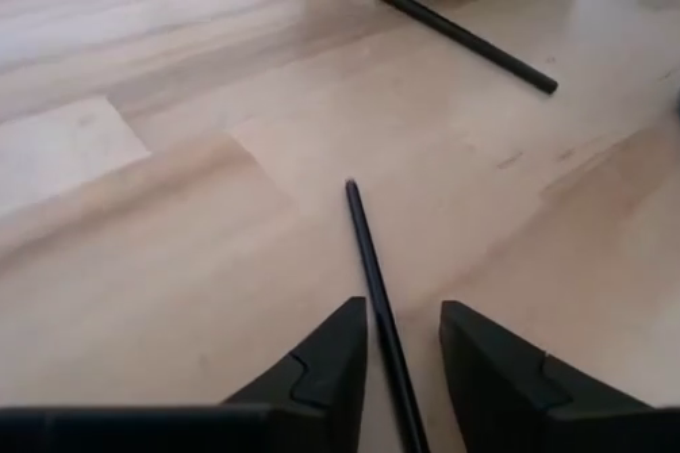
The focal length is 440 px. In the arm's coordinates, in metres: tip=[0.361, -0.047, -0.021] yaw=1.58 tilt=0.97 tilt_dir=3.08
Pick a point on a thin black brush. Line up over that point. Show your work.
Thin black brush: at (365, 244)
Where the gripper would land: (406, 323)
Gap right in the picture ~ -0.011 m
Gap up in the picture ~ 0.020 m
Picture right, in the arm's axes = (cos(yaw), sin(yaw)) = (cos(1.58), sin(1.58)) = (-0.009, 1.000)
Picture up, in the arm's axes = (-sin(yaw), cos(yaw)) = (-1.000, -0.009)
Move = gap right * picture right + gap up * picture up = -0.011 * (-0.009, 1.000) + 0.020 * (-1.000, -0.009) = (-0.020, -0.011) m
Target = tip + move = (0.361, -0.047) + (-0.020, -0.011) = (0.341, -0.058) m
Distance to move = sqrt((-0.020)**2 + (-0.011)**2) = 0.023 m
Lined up before the move (within 0.02 m)? 0.023 >= 0.02, so no
